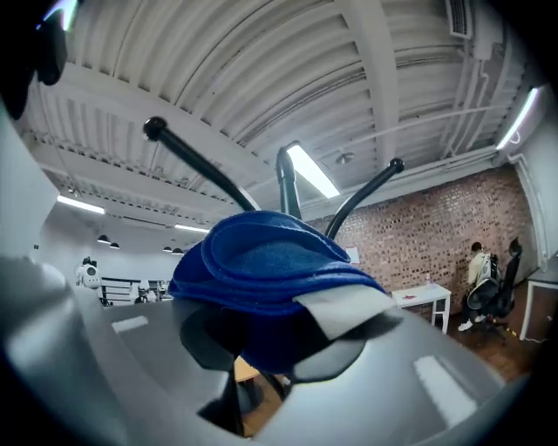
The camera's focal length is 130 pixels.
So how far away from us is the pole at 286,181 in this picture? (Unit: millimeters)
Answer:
171 millimeters.
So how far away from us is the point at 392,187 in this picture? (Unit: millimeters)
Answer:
1732 millimeters.
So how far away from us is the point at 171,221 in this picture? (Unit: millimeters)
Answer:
3135 millimeters.
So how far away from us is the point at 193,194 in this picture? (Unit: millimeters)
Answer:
2195 millimeters.
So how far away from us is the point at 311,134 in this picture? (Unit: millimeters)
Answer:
1299 millimeters.
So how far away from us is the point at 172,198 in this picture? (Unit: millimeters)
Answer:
1871 millimeters.
